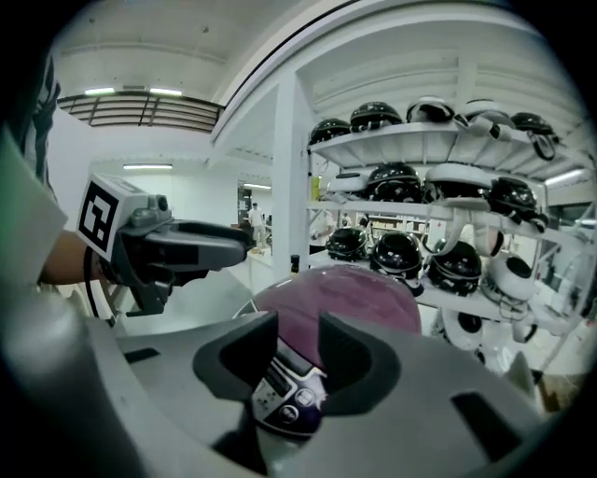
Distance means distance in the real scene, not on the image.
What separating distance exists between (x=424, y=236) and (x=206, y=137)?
12.768ft

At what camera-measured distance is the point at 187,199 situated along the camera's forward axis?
10.678ft

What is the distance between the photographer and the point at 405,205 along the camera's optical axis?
0.579 meters

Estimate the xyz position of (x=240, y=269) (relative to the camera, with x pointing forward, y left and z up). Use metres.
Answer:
(2.949, 1.287, -0.635)

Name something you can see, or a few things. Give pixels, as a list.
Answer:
- cooker (340, 299)

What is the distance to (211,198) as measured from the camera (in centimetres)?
372.0

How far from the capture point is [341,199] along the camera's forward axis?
0.795 metres

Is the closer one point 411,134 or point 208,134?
point 411,134

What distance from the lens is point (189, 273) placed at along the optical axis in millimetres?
171

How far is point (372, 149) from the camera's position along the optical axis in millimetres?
823

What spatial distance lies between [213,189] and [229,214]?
889 mm

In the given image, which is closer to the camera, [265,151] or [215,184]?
[265,151]

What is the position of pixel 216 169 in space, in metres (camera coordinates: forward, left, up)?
(3.646, 2.461, 2.141)

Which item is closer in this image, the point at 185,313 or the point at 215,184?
the point at 185,313

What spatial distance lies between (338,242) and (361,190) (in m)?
0.409

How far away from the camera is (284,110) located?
892mm

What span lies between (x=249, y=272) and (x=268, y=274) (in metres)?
0.510

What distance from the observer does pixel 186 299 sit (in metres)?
1.538
